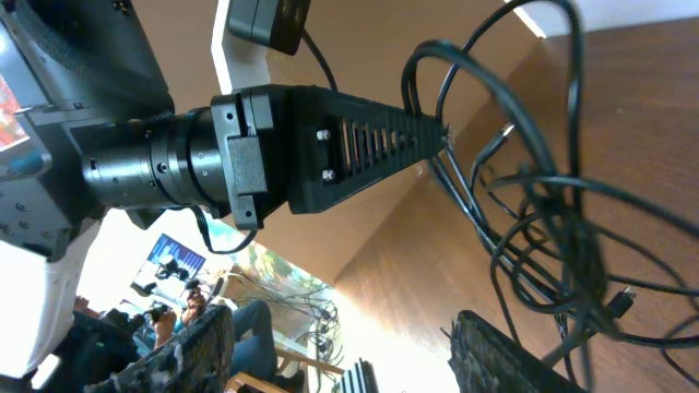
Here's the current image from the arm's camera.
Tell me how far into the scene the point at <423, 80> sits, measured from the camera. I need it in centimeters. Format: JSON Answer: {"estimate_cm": 84.1}
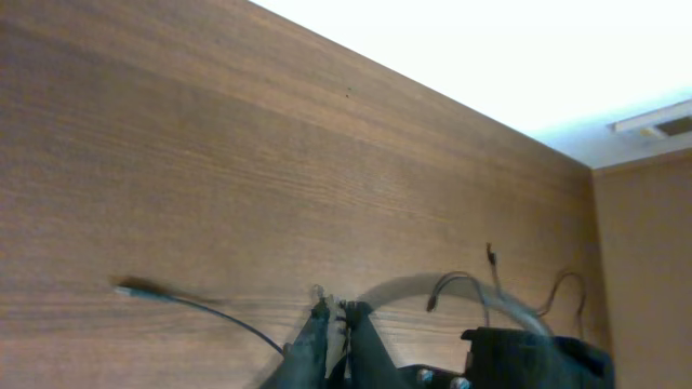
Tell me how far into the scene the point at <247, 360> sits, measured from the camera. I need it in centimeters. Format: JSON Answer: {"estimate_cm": 38.5}
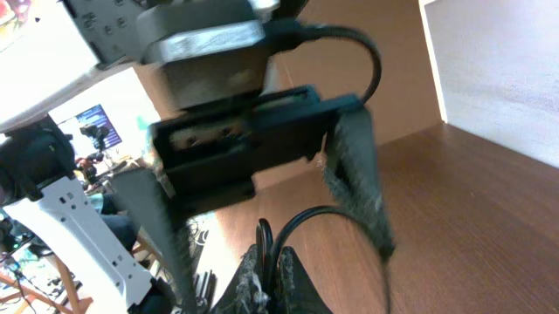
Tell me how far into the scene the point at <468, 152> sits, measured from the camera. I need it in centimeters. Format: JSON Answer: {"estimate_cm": 70.4}
